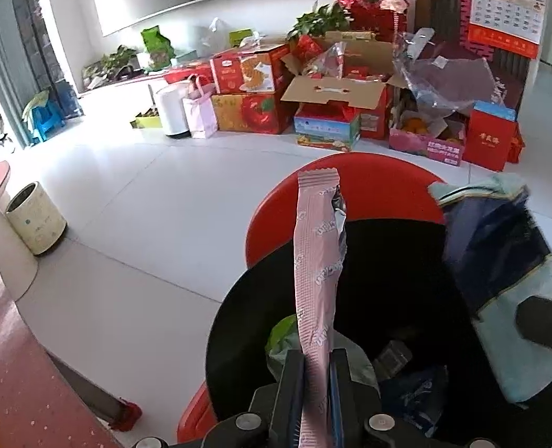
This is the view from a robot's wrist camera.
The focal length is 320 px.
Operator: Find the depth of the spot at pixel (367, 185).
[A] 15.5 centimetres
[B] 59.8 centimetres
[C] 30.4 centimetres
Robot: C
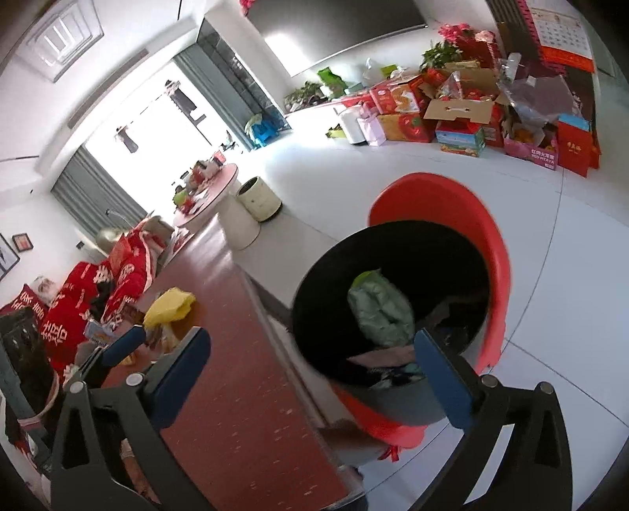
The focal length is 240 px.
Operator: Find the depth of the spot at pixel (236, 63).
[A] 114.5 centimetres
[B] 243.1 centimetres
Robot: B
